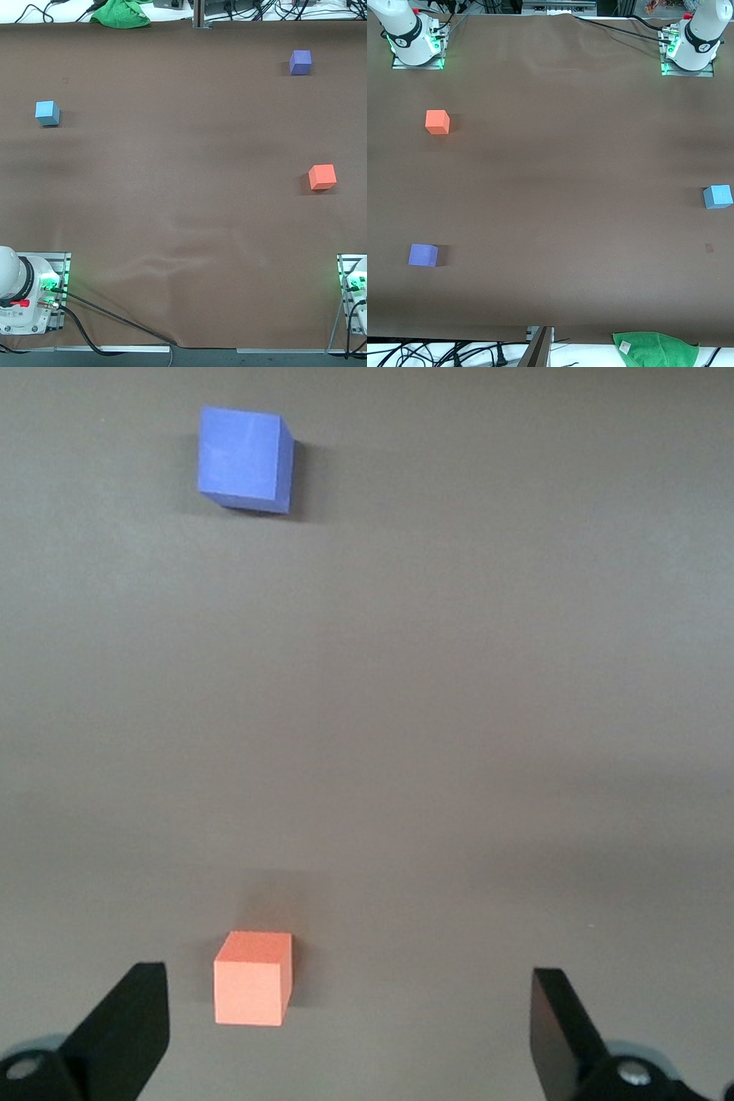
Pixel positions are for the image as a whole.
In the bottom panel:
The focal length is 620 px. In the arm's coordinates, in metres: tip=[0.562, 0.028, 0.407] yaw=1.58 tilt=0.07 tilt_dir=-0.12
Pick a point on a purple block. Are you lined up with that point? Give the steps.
Purple block: at (245, 458)
Going straight down, the gripper lands at: (383, 738)
Gap right in the picture ≈ -0.098 m
Gap up in the picture ≈ 0.224 m
Picture right, in the arm's axes = (cos(yaw), sin(yaw)) = (cos(1.58), sin(1.58)) = (-0.009, 1.000)
Picture up, in the arm's axes = (-sin(yaw), cos(yaw)) = (-1.000, -0.009)
Move = gap right × picture right + gap up × picture up = -0.098 × (-0.009, 1.000) + 0.224 × (-1.000, -0.009) = (-0.223, -0.100) m
Target = tip + move = (0.562, 0.028) + (-0.223, -0.100) = (0.339, -0.072) m
Distance to move = √((-0.223)² + (-0.100)²) = 0.244 m
Lined up (within 0.02 m)? 0.244 ≥ 0.02, so no
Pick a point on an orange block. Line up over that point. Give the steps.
Orange block: at (254, 978)
Going straight down, the gripper lands at: (383, 738)
Gap right in the picture ≈ -0.118 m
Gap up in the picture ≈ -0.208 m
Picture right, in the arm's axes = (cos(yaw), sin(yaw)) = (cos(1.58), sin(1.58)) = (-0.009, 1.000)
Picture up, in the arm's axes = (-sin(yaw), cos(yaw)) = (-1.000, -0.009)
Move = gap right × picture right + gap up × picture up = -0.118 × (-0.009, 1.000) + (-0.208) × (-1.000, -0.009) = (0.209, -0.116) m
Target = tip + move = (0.562, 0.028) + (0.209, -0.116) = (0.771, -0.088) m
Distance to move = √(0.209² + (-0.116)²) = 0.239 m
Already lined up (within 0.02 m)? 0.239 ≥ 0.02, so no
